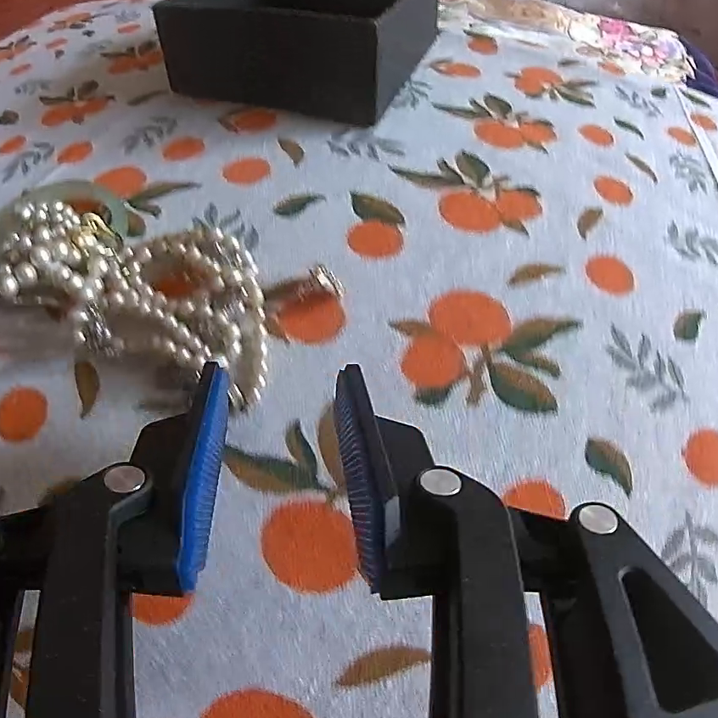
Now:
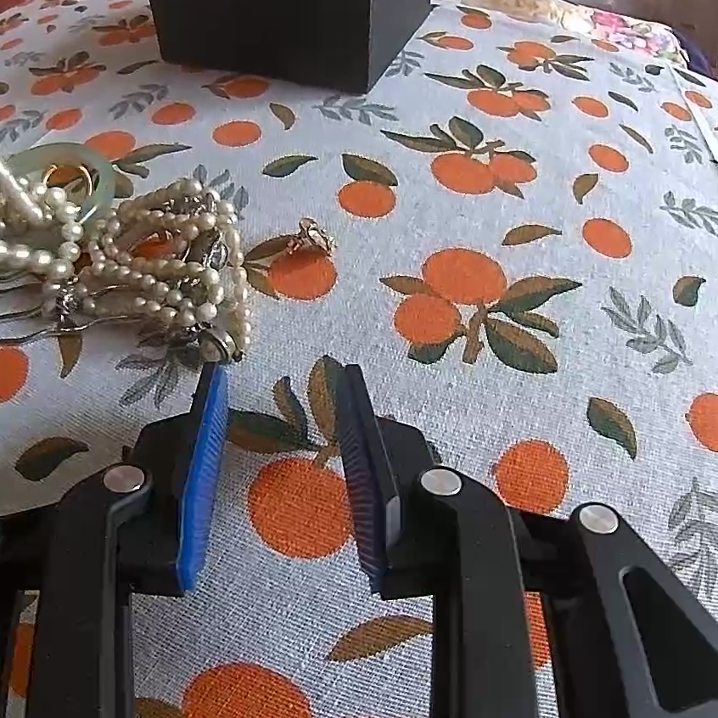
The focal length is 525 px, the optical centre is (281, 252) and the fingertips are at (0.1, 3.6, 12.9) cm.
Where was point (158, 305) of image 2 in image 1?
[173, 345]
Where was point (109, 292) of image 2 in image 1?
[126, 327]
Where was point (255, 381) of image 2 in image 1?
[267, 424]
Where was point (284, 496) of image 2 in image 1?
[296, 535]
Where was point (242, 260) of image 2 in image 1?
[255, 301]
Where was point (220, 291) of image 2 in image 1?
[233, 331]
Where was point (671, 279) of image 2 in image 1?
[672, 314]
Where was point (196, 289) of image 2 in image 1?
[210, 332]
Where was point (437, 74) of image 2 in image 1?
[444, 105]
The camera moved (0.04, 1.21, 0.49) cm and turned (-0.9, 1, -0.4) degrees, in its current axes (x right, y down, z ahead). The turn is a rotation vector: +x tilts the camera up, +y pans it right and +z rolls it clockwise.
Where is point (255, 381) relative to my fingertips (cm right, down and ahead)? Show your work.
In image 1: (267, 424)
Lens distortion: too large to triangulate
Depth by eye ≈ 14.0 cm
Right of the camera = (x - centre x) · depth / focal length = (255 - 281) · 14.0 / 525 = -0.7 cm
Down from the camera = (y - centre y) · depth / focal length = (381 - 252) · 14.0 / 525 = 3.4 cm
Offset = (right, down, depth) - fingertips = (-0.7, 3.4, 14.0) - (0.1, 3.6, 12.9) = (-0.8, -0.2, 1.1) cm
Is that point where the fingertips would close? maybe
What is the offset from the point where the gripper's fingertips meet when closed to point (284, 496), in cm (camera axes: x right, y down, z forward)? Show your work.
In image 1: (296, 535)
Lens distortion: too large to triangulate
Depth by eye ≈ 11.7 cm
Right of the camera ≈ 0.1 cm
Down from the camera ≈ 5.9 cm
Offset = (right, down, depth) - fingertips = (0.1, 5.9, 11.7) - (0.1, 3.6, 12.9) = (0.0, 2.3, -1.2) cm
Is that point where the fingertips would close? no
